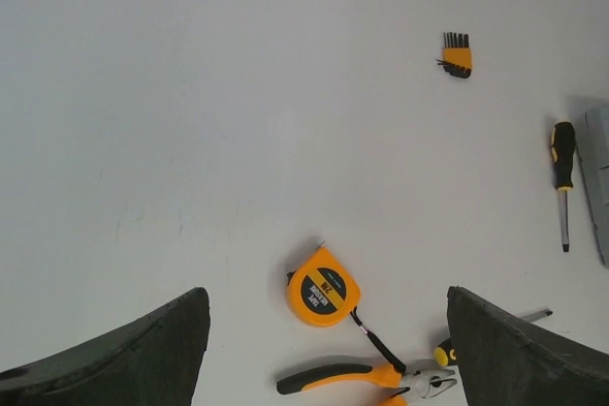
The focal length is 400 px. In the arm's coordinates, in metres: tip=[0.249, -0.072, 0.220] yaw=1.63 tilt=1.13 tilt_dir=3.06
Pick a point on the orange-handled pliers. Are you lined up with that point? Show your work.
Orange-handled pliers: pixel (423, 384)
Going straight down, the gripper lands at: (261, 325)
Error right in the image: about 0.145 m
Error up in the image: about -0.053 m
Image right, in the arm's axes = (cos(yaw), sin(yaw)) = (cos(1.63), sin(1.63)) = (-0.059, 0.998)
Image up, in the arm's axes = (-sin(yaw), cos(yaw)) = (-0.998, -0.059)
Move = error right * image right + error up * image up = 0.145 * (-0.059, 0.998) + (-0.053) * (-0.998, -0.059) = (0.044, 0.148) m
Target = tip + move = (0.249, -0.072) + (0.044, 0.148) = (0.293, 0.076) m
Length of the move = sqrt(0.044^2 + 0.148^2) = 0.154 m
Lined up (within 0.02 m)? 0.154 >= 0.02, so no
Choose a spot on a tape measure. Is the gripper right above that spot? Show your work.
Tape measure: pixel (322, 291)
Going straight down, the gripper lands at: (261, 325)
Error right in the image: about 0.049 m
Error up in the image: about 0.028 m
Image right, in the arm's axes = (cos(yaw), sin(yaw)) = (cos(1.63), sin(1.63)) = (-0.059, 0.998)
Image up, in the arm's axes = (-sin(yaw), cos(yaw)) = (-0.998, -0.059)
Move = error right * image right + error up * image up = 0.049 * (-0.059, 0.998) + 0.028 * (-0.998, -0.059) = (-0.031, 0.047) m
Target = tip + move = (0.249, -0.072) + (-0.031, 0.047) = (0.218, -0.025) m
Length of the move = sqrt((-0.031)^2 + 0.047^2) = 0.056 m
Lined up (within 0.02 m)? 0.056 >= 0.02, so no
